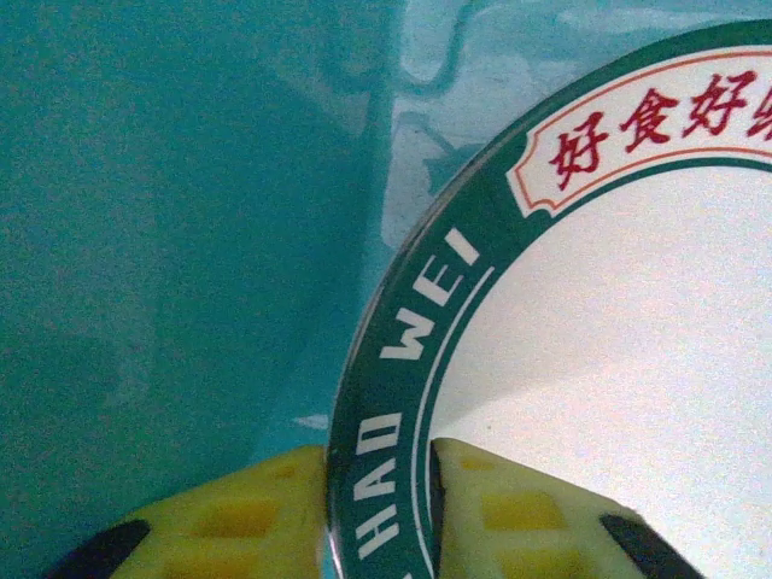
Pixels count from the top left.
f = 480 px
[INFO] end effector to the plate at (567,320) axial: 0.015 metres
[INFO] the plate side relative to gripper (left/right): right
